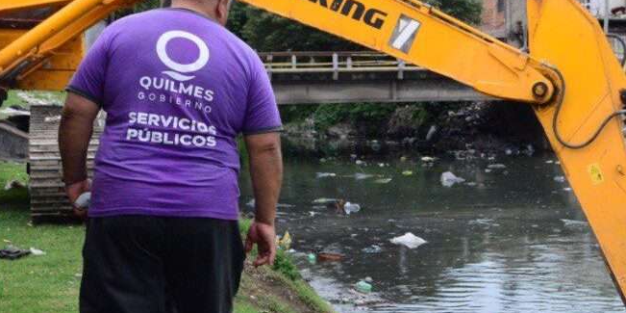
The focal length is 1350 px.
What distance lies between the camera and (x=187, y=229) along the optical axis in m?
4.89

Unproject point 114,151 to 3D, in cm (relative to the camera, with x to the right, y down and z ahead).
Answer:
(-71, -2, 495)

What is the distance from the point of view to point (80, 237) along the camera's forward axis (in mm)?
12268

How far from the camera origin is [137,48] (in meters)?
4.96

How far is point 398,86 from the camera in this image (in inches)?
1293

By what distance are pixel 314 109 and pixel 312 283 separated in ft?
111

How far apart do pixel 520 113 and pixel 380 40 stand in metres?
35.0

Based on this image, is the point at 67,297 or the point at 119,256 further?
the point at 67,297

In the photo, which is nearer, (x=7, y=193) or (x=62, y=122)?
(x=62, y=122)

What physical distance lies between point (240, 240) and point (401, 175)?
27.7 metres

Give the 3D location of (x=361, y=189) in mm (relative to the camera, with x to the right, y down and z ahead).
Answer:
(1023, 695, 28711)

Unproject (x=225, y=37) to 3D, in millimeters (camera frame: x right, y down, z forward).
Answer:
(-325, -445, 5092)

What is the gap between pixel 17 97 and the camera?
25566 millimetres

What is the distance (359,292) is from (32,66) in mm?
4262

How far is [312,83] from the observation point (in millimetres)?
32824

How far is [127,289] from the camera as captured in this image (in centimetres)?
490

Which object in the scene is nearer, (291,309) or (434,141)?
(291,309)

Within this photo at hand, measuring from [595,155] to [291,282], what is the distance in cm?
416

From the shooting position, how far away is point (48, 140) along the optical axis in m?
13.7

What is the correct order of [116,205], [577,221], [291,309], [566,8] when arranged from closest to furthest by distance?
[116,205]
[566,8]
[291,309]
[577,221]

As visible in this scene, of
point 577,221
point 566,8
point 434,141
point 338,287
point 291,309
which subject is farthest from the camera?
point 434,141

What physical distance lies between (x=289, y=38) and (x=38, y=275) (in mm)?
39719

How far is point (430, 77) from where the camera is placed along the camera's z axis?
3277cm
